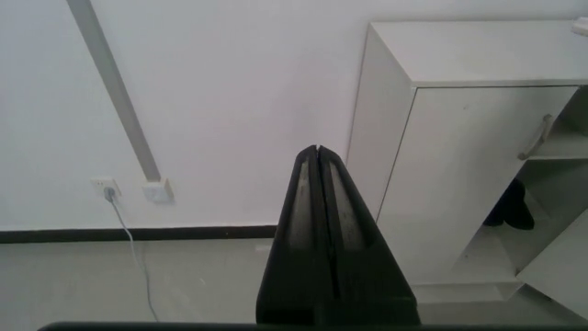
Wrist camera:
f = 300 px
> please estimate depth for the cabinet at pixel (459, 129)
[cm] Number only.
49.2
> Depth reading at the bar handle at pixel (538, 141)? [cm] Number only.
52.8
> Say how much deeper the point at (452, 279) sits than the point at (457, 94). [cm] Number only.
52.8
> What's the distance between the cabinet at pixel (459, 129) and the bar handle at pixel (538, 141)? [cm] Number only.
16.5
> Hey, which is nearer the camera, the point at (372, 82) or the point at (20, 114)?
point at (372, 82)
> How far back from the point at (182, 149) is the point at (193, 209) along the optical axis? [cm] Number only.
19.2
